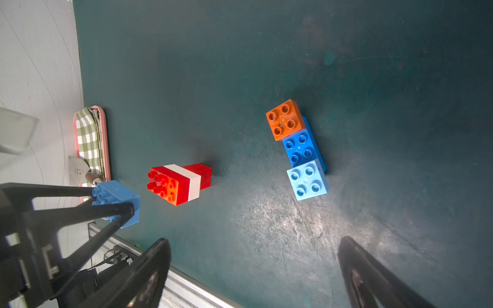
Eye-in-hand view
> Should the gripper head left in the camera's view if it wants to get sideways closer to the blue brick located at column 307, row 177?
No
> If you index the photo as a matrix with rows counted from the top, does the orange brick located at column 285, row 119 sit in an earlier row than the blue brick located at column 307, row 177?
Yes
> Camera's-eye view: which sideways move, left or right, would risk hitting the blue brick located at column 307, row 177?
Right
